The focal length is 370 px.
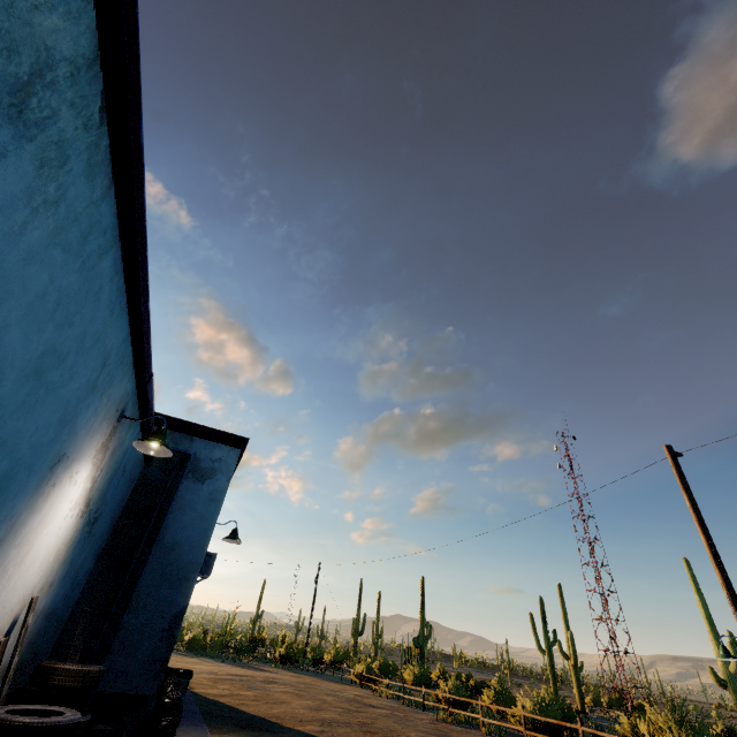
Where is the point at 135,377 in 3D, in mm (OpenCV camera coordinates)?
(-2890, 107, 4566)

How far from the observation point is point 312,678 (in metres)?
27.5

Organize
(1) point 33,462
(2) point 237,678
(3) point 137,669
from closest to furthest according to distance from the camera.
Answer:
(1) point 33,462
(3) point 137,669
(2) point 237,678

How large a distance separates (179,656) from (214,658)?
389 cm

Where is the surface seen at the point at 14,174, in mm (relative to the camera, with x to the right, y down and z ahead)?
(-1663, -911, 1730)

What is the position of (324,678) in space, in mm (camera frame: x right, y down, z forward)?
(-3442, 24094, 28609)

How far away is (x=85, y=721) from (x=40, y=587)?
4.79 feet

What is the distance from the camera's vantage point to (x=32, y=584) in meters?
3.74

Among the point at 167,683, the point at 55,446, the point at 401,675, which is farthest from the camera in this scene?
the point at 401,675

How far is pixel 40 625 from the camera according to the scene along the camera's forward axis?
4445mm

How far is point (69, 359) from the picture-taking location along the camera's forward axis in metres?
2.85

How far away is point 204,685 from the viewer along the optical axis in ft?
47.9

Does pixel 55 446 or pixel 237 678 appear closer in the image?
pixel 55 446

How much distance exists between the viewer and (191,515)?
22.8 ft

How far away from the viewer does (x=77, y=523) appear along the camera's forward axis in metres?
4.42

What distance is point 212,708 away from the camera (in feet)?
33.6

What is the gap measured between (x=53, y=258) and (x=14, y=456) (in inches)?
57.0

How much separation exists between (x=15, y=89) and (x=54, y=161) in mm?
415

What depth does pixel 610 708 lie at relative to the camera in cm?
6550

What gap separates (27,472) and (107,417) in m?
1.35

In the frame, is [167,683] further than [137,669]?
Yes

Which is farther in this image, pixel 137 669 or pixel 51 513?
pixel 137 669

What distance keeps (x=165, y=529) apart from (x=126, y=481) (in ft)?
4.05
